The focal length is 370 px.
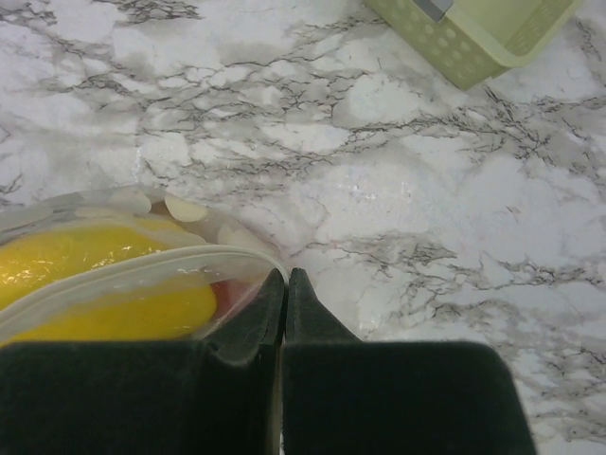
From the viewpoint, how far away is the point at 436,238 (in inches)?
13.20

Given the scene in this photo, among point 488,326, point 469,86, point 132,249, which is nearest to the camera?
point 132,249

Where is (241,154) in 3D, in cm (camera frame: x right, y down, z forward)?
(-5.6, -6.5, 32.5)

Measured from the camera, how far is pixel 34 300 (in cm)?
15.5

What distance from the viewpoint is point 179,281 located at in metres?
0.190

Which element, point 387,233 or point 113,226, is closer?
point 113,226

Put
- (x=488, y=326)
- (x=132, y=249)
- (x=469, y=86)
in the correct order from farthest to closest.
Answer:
(x=488, y=326) → (x=469, y=86) → (x=132, y=249)

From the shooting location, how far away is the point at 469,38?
247 mm

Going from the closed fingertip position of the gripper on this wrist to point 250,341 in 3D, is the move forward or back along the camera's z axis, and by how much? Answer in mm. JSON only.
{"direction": "back", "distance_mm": 69}

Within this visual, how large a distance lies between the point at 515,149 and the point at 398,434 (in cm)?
36.7

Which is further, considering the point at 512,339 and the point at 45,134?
the point at 512,339

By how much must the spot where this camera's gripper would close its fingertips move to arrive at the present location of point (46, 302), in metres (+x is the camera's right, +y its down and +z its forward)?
(-0.104, 0.011, 0.007)

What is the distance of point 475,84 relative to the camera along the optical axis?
12.05 inches

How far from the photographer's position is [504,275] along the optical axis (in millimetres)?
339

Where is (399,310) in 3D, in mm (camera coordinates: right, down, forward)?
(85, 73, 337)

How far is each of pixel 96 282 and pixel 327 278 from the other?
0.203 metres

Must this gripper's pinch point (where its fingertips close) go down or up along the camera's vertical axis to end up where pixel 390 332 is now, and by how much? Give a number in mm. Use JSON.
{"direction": "down", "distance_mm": 74}

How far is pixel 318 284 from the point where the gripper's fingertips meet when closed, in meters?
0.187

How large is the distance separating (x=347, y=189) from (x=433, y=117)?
101 mm

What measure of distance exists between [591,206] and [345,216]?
23.0 cm

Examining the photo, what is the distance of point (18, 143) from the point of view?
0.317 meters

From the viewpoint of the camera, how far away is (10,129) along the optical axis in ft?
1.036

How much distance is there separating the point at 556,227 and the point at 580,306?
7.8cm

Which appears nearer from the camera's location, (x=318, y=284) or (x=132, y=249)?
(x=132, y=249)

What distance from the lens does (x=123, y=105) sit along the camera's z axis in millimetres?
319

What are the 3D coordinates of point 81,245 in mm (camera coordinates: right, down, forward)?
(-109, 8, 179)

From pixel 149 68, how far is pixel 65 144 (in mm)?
97
